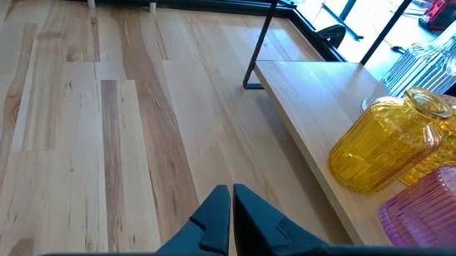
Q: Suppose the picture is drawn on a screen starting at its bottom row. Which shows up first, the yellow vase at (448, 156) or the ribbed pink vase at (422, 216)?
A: The ribbed pink vase
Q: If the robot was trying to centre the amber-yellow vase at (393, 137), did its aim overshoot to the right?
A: No
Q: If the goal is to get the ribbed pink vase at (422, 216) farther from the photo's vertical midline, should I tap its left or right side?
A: Left
